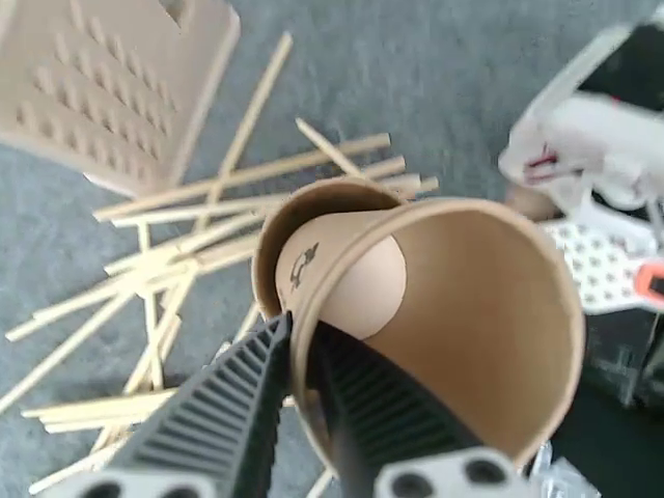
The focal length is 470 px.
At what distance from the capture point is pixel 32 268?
318 mm

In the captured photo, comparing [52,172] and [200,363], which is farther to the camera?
[52,172]

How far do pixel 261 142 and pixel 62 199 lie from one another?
14.3cm

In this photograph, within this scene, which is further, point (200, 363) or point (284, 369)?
point (200, 363)

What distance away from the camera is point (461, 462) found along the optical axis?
7.6cm

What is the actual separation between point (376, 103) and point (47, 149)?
183 mm

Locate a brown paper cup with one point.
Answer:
(457,312)

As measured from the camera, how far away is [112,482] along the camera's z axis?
7.4 cm

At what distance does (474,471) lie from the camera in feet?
0.249

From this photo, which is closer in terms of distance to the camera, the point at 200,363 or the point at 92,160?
the point at 92,160

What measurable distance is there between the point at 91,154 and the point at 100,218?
9.1 centimetres

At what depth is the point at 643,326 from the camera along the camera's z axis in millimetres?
255

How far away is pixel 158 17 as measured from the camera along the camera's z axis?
23.8 centimetres

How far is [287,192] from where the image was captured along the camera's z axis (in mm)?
297

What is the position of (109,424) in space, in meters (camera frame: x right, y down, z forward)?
(-0.133, 0.105, 0.283)

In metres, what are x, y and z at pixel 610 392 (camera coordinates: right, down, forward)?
(0.153, 0.078, 0.255)

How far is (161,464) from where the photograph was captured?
0.264 feet

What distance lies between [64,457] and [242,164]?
220mm
